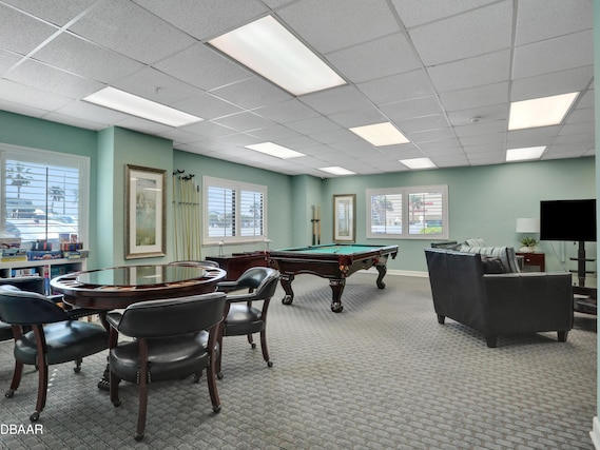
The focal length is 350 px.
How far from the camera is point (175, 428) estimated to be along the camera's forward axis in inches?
85.9

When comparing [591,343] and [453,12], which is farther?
[591,343]

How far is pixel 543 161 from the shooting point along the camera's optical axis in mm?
7278

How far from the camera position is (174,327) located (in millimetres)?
2070

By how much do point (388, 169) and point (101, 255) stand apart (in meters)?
6.18

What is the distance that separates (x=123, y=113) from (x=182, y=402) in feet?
11.2

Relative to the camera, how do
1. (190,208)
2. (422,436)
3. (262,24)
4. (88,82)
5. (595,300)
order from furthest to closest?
(190,208), (595,300), (88,82), (262,24), (422,436)

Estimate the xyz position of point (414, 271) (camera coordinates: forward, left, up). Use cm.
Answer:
(845, -275, -111)

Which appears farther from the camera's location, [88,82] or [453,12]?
[88,82]

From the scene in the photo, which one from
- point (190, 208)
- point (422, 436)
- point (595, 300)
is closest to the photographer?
point (422, 436)

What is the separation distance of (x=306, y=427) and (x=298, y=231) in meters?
7.07

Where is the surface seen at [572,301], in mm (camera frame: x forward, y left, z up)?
(3655, -2802, -793)

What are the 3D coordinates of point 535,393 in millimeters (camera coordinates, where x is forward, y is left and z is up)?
(2626, -1743, -1251)

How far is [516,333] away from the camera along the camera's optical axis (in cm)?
364

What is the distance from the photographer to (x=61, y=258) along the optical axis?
4322 mm

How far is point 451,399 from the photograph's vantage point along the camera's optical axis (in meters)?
2.53

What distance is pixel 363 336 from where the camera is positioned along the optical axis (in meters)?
3.91

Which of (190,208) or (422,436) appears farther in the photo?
(190,208)

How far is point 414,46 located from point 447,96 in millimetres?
1220

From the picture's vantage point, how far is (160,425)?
2.22 meters

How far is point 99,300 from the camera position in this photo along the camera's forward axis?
233 centimetres

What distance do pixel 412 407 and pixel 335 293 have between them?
101 inches

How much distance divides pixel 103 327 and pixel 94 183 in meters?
2.76
